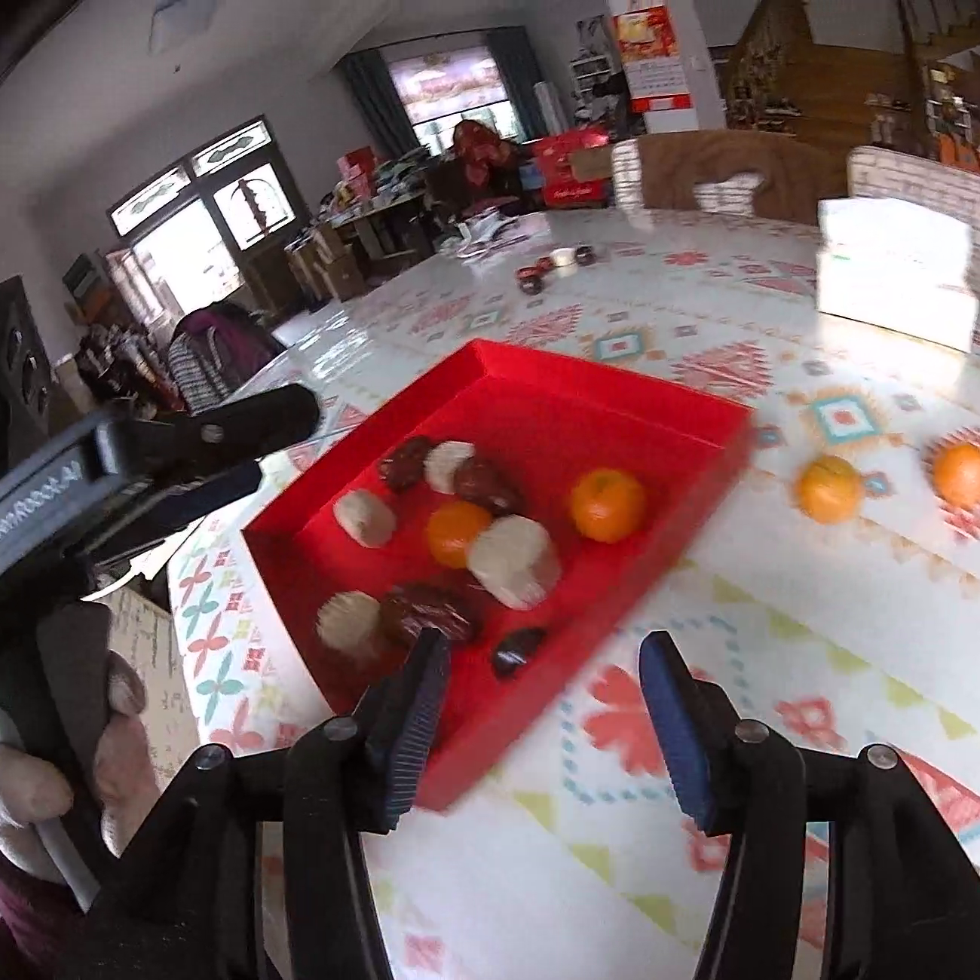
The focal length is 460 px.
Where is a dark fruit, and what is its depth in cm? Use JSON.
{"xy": [517, 647], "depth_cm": 17.4}
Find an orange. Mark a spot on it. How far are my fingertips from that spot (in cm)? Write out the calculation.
Where the fingertips would meet: pixel (545, 648), depth ≈ 12.9 cm
Orange: pixel (609, 498), depth ≈ 20.2 cm
Forward = object depth - fingertip depth = 20.2 - 12.9 = 7.3 cm
Right of the fingertips ≈ 2.9 cm
Down from the fingertips ≈ -4.6 cm
Total distance = √(forward² + right² + down²) = √(7.3² + 2.9² + (-4.6)²) = 9.1 cm
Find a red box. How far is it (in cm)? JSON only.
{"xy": [550, 416], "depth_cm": 30.0}
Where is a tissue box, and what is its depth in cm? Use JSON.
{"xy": [911, 304], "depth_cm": 24.3}
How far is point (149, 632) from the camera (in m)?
0.495
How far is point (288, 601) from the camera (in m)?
0.230
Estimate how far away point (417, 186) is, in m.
2.792
